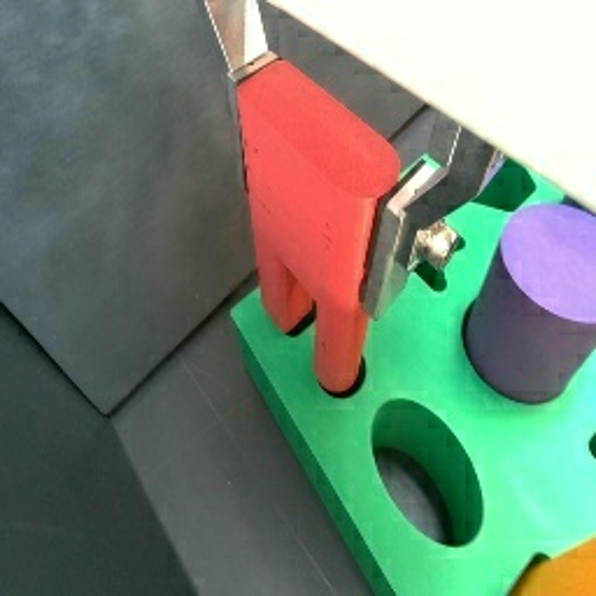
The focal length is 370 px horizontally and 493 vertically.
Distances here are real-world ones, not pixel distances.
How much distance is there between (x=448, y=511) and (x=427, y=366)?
0.211ft

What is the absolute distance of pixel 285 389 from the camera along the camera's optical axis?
0.621 ft

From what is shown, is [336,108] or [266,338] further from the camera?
[266,338]

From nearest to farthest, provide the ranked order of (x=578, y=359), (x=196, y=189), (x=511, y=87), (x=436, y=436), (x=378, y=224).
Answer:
(x=511, y=87)
(x=378, y=224)
(x=578, y=359)
(x=436, y=436)
(x=196, y=189)

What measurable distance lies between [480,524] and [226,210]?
21.7 cm

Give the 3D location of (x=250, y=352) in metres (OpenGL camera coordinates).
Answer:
(-0.024, -0.023, -0.212)

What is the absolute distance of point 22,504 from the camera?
0.457 ft

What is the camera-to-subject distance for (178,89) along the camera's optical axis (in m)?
0.260

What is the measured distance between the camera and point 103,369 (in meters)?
0.239

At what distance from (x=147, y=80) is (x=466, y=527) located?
0.280m

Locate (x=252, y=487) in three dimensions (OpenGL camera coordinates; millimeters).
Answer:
(-23, -84, -216)

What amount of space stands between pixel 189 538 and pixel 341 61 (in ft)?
0.999

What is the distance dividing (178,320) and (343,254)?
0.167m

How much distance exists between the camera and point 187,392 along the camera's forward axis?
250 mm

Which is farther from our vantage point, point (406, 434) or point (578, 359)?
point (406, 434)

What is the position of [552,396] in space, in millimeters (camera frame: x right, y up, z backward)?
(123, -34, -170)

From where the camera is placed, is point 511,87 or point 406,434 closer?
point 511,87

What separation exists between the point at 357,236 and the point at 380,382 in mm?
84

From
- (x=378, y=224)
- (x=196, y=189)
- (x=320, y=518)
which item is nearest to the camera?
(x=378, y=224)

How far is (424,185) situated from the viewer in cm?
10.7

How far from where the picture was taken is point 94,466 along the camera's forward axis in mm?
195

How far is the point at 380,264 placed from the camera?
12.2 cm

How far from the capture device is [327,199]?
0.120 metres
